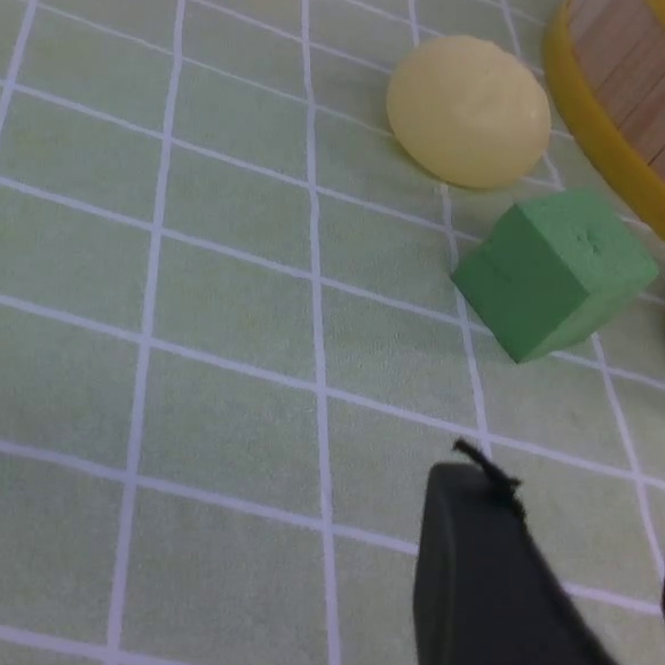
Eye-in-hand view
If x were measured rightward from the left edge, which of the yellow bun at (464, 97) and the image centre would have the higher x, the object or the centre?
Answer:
The object
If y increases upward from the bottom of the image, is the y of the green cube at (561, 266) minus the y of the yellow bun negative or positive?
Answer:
Negative
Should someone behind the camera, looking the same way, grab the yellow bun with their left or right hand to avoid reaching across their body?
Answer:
Right
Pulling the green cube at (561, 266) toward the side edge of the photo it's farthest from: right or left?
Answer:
Left
